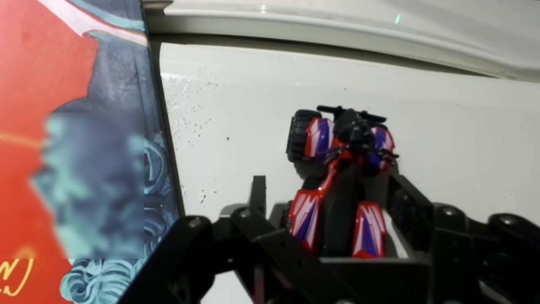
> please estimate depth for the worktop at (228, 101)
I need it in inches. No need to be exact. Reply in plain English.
Its depth is about 8 inches.
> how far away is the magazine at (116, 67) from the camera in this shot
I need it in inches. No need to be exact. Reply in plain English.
Somewhere near 7 inches.
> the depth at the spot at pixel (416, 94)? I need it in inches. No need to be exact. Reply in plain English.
Roughly 8 inches.
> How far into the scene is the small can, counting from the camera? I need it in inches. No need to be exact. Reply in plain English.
I don't see a small can.
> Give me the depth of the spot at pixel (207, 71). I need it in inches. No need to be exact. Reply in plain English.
The spot at pixel (207, 71) sits about 8 inches away.
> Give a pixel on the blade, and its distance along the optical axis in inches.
I can't find the blade in this picture.
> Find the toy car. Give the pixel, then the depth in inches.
(340, 190), 6 inches
